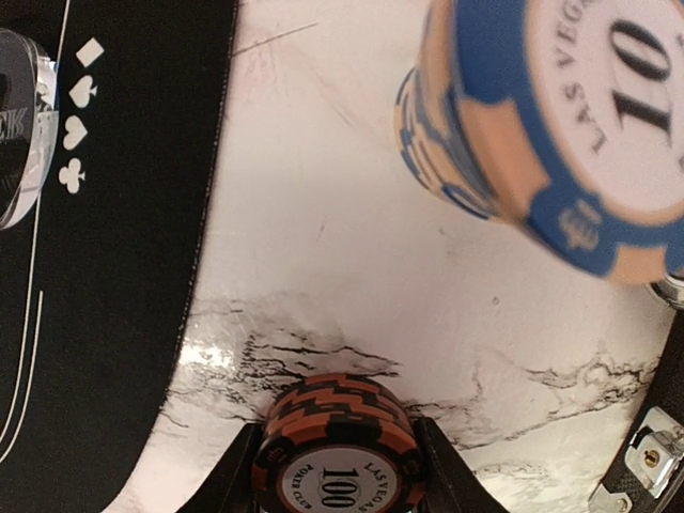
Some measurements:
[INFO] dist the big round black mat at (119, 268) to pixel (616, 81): 9.9 centimeters
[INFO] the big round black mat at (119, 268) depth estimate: 8.1 centimeters
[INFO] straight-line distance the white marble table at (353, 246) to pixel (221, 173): 3.4 centimeters
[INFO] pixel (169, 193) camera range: 7.8 centimeters
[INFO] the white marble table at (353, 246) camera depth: 8.4 centimeters
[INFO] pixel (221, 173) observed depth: 8.0 centimeters
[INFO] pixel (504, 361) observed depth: 9.1 centimeters
